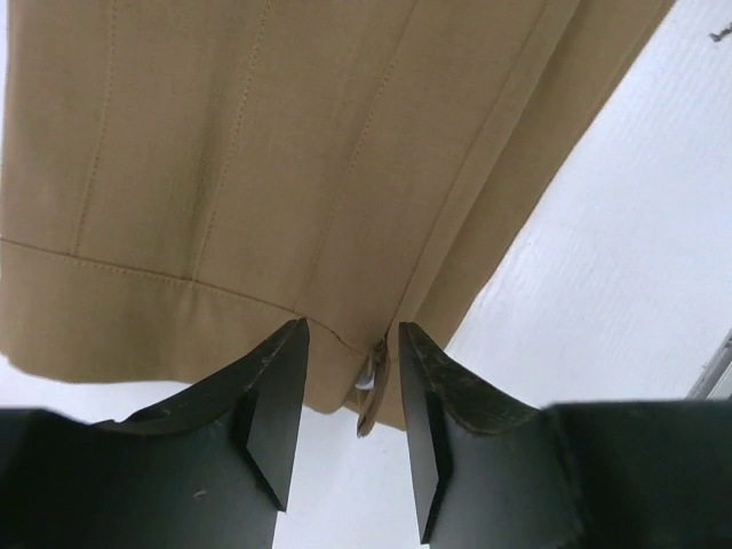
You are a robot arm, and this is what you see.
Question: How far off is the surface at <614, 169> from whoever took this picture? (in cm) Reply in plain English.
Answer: The camera is 18.0cm from the surface at <614, 169>.

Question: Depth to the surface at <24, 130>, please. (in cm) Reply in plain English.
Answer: The depth is 14.9cm.

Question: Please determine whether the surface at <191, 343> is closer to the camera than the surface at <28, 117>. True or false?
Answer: false

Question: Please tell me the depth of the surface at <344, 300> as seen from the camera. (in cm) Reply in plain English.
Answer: Around 18.1cm.

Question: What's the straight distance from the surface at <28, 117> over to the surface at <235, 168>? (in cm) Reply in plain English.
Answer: roughly 6.8cm

